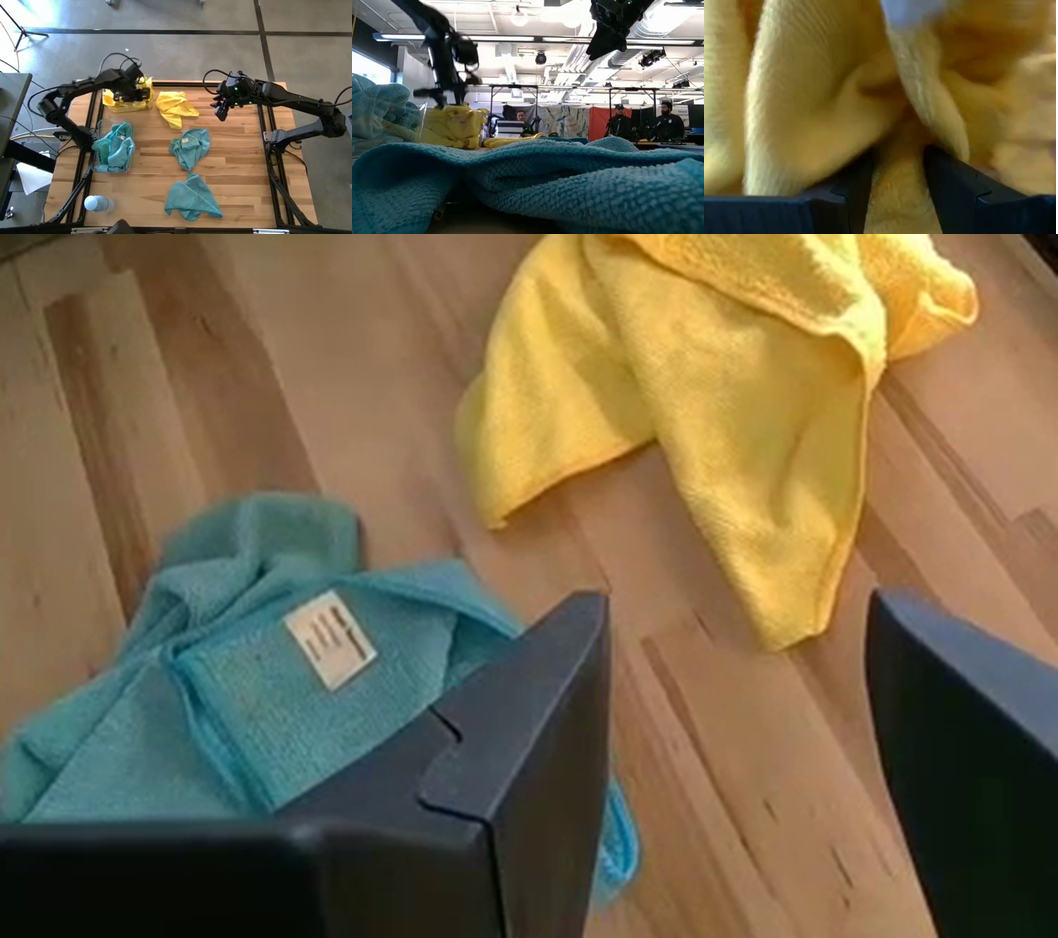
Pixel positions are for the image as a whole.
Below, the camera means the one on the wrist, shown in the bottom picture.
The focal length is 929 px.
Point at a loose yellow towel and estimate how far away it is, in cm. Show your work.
Location: (715, 341)
Opposite edges: (531, 252), (868, 417)
Size in the image = sqrt((868 - 531)^2 + (417 - 252)^2) = 375 px
Actual size: about 15.7 cm
Depth = focal length * actual size / size in the image = 929 * 15.7 / 375 = 38.9 cm
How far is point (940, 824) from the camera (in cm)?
8.5
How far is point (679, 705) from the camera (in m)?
0.336
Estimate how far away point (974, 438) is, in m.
0.371
